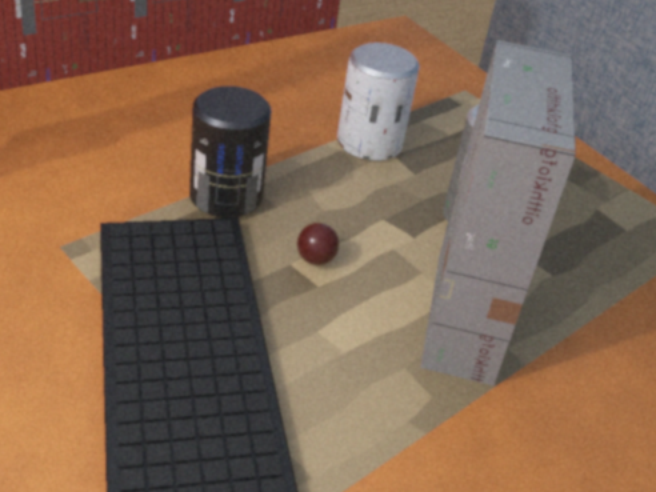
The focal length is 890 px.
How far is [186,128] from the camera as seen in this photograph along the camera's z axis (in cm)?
97.4

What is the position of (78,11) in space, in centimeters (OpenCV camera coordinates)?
(-33.7, -31.6, 117.1)

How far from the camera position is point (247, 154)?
81.5cm

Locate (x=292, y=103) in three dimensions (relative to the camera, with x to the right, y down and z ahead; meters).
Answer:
(-0.042, -0.169, 1.043)

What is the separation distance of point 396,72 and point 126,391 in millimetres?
433

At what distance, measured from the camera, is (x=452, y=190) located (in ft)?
2.876

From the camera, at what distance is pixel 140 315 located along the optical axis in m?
0.726

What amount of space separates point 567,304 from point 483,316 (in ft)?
0.547

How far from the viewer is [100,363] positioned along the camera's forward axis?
0.704 meters

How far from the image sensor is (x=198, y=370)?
2.262ft

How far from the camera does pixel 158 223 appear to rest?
2.681 ft

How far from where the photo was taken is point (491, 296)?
0.682m

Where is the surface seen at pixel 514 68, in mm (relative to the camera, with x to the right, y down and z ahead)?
(142, -135, 675)

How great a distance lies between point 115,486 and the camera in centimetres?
60.6
